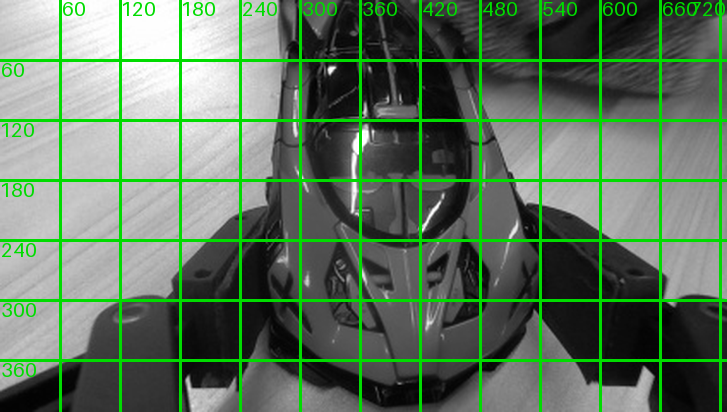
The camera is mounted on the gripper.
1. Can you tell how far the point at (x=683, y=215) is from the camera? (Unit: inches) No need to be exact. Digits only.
5
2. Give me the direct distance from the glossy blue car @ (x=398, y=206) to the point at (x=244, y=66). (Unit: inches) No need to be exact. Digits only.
4
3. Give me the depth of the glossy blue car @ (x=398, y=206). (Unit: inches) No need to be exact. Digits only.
3
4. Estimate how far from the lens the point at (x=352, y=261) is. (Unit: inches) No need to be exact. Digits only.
3
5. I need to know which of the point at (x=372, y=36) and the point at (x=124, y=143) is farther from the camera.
point at (x=124, y=143)
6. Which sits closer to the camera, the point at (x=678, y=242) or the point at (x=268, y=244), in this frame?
point at (x=268, y=244)
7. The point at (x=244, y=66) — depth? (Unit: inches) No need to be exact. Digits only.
6
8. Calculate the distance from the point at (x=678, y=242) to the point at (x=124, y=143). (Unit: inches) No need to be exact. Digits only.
8
